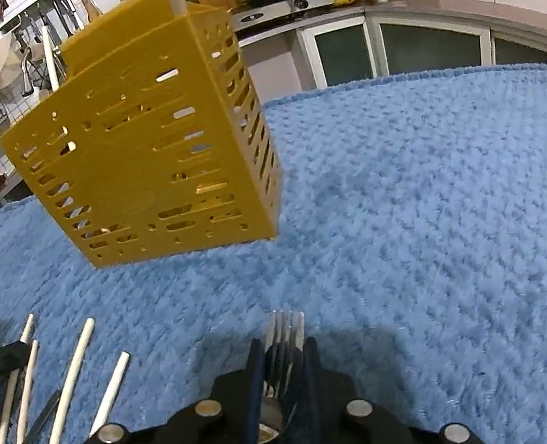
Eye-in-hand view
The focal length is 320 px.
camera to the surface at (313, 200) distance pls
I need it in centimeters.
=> about 20.1 cm
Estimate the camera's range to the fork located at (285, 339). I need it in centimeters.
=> about 11.7 cm
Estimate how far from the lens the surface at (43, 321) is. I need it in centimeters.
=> about 19.9 cm
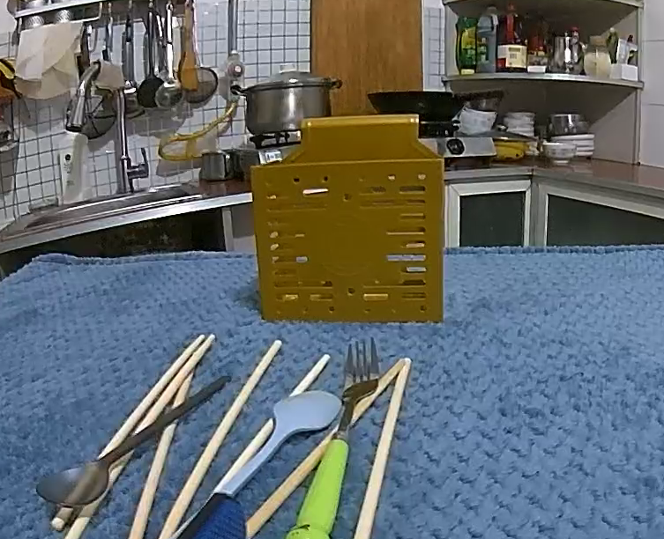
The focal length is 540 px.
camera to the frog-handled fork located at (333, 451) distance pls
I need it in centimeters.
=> about 25.4 cm
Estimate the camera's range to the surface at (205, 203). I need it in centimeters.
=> about 122.2 cm
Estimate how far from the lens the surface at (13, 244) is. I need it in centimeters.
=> about 108.5 cm
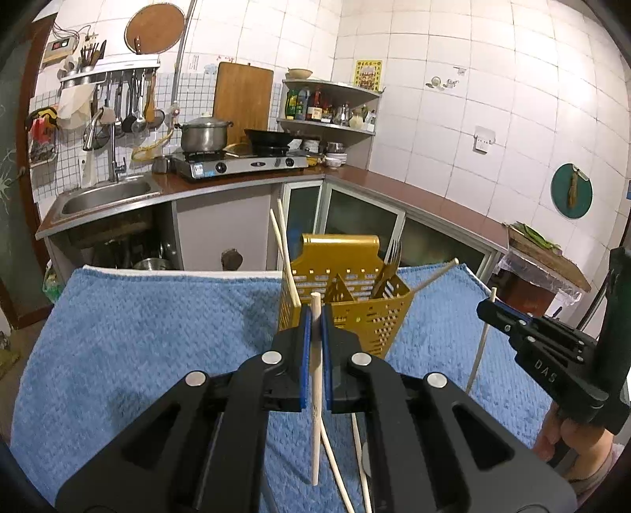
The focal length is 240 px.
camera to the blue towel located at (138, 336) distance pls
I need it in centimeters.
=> about 28.4 cm
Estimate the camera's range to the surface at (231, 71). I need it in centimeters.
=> about 117.5 cm
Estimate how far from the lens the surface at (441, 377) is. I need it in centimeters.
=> about 6.6 cm
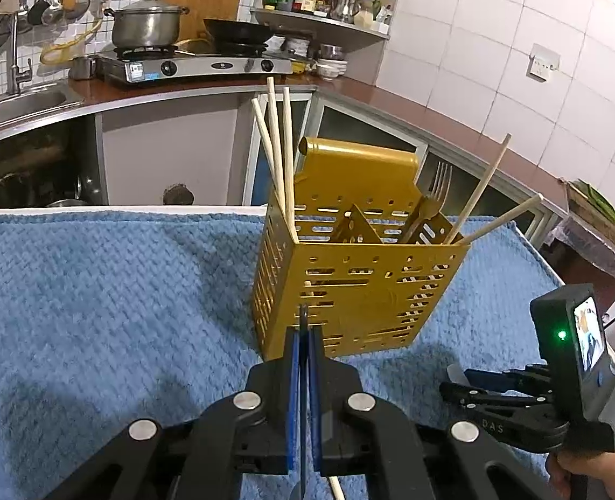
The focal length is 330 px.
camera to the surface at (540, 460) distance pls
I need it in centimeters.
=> about 22.5 cm
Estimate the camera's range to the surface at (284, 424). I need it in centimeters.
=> about 7.3 cm
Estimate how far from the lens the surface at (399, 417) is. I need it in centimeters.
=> about 7.2 cm
